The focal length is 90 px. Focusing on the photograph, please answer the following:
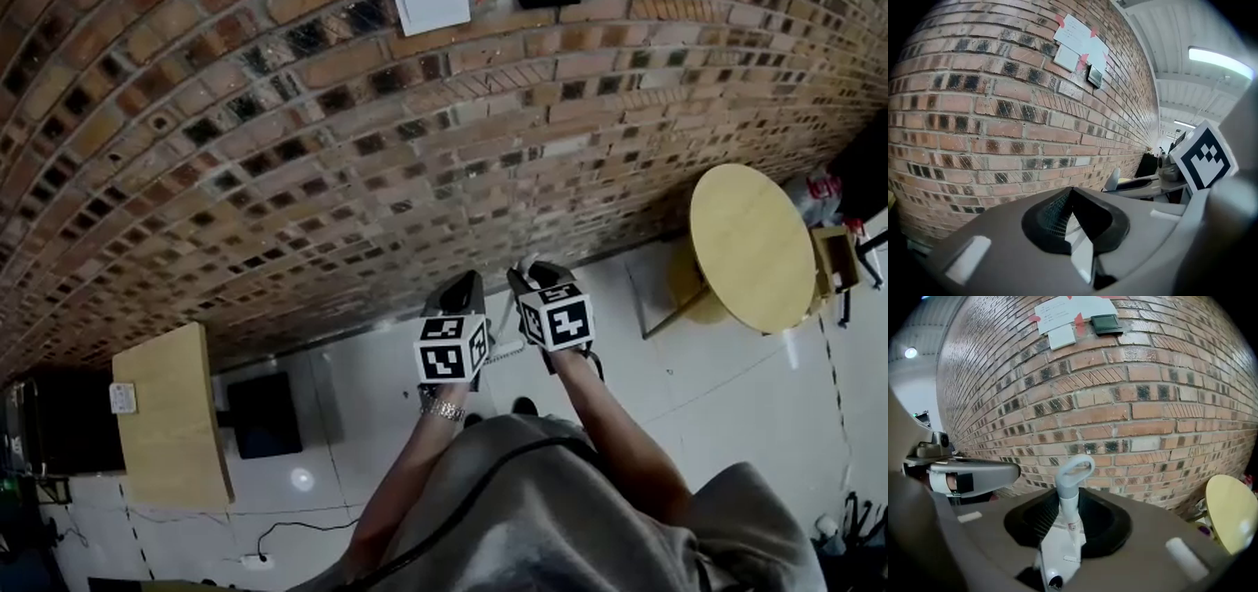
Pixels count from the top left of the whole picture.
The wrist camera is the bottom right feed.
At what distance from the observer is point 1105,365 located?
0.720ft

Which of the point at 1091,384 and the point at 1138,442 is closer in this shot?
the point at 1091,384

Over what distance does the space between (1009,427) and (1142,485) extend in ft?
2.37

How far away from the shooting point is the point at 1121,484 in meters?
0.38

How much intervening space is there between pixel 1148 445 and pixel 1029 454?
537 millimetres

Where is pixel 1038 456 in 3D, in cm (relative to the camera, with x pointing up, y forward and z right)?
(-6.5, 43.8, -17.2)

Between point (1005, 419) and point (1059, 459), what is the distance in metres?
0.35

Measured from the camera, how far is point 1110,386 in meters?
0.24

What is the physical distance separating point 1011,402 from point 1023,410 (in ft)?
0.27

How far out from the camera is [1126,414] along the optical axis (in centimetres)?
26.5

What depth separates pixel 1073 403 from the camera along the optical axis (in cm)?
29.6

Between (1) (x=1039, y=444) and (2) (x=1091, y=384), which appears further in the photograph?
(1) (x=1039, y=444)

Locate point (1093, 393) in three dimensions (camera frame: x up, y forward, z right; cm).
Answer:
(16.3, 26.7, 6.6)

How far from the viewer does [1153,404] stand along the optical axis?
8.90 inches

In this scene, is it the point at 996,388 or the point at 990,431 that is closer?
the point at 996,388

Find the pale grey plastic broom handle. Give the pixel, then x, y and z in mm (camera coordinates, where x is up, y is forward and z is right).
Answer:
(1073, 484), at (-40, 83, 0)

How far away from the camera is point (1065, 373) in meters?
0.26

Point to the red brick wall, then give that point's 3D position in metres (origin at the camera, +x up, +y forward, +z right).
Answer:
[1150,412], at (0.104, 0.237, 0.257)

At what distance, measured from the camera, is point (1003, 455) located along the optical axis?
1.723ft
